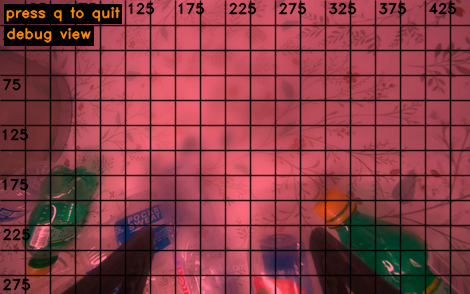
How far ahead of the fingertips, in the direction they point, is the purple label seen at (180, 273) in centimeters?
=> 3.4 centimetres
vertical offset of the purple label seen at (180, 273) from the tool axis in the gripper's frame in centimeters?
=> Down by 10.2 centimetres
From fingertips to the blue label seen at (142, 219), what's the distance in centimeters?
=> 14.0 centimetres
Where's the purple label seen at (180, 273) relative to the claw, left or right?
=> Left
